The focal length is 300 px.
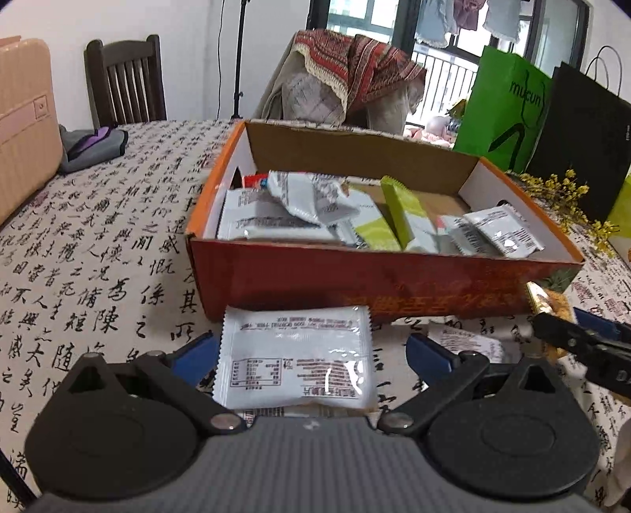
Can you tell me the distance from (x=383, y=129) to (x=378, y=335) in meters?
1.12

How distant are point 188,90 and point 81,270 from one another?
55.71 inches

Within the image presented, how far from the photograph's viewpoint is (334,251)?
147 millimetres

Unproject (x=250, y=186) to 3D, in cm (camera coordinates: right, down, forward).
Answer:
(-5.9, -7.2, 26.9)

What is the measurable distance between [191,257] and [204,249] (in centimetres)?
1.1

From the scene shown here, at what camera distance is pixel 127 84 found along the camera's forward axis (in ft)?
2.09

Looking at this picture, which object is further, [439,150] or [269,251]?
[439,150]

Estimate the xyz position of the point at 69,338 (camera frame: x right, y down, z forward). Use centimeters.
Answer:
(-17.3, 5.3, 15.2)

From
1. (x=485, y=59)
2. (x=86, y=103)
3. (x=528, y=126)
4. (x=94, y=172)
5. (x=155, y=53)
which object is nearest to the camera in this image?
(x=94, y=172)

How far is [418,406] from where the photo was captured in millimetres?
65

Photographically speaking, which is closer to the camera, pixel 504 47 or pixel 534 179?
pixel 534 179

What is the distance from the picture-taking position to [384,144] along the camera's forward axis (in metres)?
0.33

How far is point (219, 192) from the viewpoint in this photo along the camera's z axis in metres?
0.19

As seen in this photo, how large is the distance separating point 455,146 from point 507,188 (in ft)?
1.01

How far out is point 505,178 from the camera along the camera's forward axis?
300 mm

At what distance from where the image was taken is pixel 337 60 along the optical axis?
0.88m

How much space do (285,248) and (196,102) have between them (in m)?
1.64

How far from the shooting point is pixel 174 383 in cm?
7.3

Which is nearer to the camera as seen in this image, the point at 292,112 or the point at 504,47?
the point at 292,112

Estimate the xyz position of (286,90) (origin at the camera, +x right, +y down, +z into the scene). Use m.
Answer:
(-0.093, -0.624, 0.937)

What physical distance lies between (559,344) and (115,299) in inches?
12.43

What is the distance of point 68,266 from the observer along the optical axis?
0.20 meters

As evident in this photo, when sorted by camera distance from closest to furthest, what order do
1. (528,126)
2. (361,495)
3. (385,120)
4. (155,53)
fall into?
1. (361,495)
2. (528,126)
3. (155,53)
4. (385,120)
